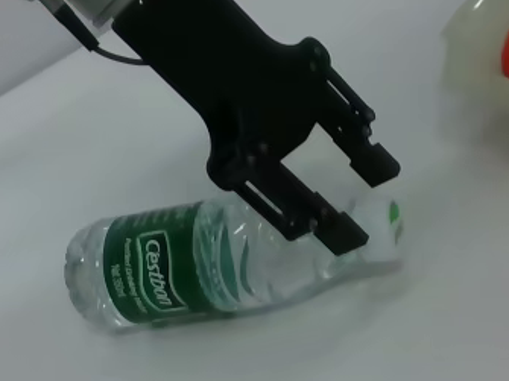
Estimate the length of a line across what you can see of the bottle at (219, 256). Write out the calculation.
Actual span ~ 17.8 cm
Edge pixels: (64, 278), (401, 232)
Apparent span = sqrt((401 - 64)**2 + (278 - 232)**2) = 340 px
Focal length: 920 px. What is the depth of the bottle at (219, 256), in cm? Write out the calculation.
Distance = focal length * actual span / apparent span = 920 * 17.8 / 340 = 48.2 cm
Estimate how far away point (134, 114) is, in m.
0.763
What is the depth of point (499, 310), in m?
0.413
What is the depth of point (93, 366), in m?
0.497
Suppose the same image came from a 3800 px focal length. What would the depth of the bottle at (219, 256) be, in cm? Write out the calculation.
Distance = focal length * actual span / apparent span = 3800 * 17.8 / 340 = 198.9 cm
